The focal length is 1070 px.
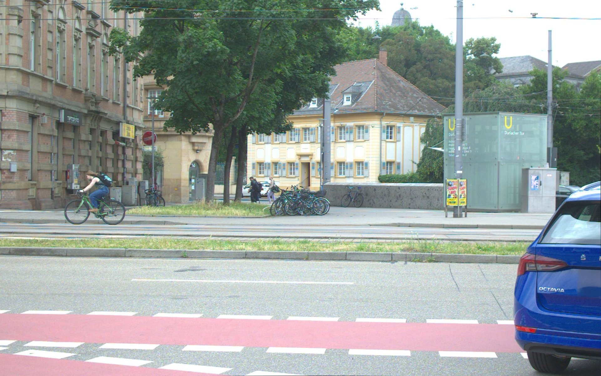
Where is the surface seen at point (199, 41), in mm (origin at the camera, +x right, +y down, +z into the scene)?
(-3233, -4661, 35205)

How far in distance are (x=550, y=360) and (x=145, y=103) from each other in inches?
2066

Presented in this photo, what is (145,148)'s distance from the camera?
58.3m

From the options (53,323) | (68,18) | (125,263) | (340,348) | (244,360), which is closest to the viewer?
(244,360)

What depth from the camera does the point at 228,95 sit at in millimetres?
38430

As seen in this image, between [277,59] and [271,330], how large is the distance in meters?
29.2

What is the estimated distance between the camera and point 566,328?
22.4ft

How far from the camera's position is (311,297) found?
12530 millimetres

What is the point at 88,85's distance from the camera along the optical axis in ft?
152

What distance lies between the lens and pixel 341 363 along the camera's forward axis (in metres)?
8.54

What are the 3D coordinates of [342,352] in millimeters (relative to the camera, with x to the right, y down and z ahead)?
(368, 1398, 8997)

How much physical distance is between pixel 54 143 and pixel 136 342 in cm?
3230

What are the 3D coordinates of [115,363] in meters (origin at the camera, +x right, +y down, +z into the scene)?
(-1.45, 1.40, 8.46)

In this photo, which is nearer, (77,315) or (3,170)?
(77,315)

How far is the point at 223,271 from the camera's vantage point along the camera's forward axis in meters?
15.5

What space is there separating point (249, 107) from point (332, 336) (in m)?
30.0

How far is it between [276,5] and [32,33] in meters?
9.09

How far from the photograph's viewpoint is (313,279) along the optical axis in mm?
14703

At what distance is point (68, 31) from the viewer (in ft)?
143

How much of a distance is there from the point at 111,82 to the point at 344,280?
38324 millimetres

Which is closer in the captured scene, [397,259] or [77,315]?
[77,315]

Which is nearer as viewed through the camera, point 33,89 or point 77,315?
point 77,315

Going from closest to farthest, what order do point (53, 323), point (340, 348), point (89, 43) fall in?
point (340, 348) → point (53, 323) → point (89, 43)
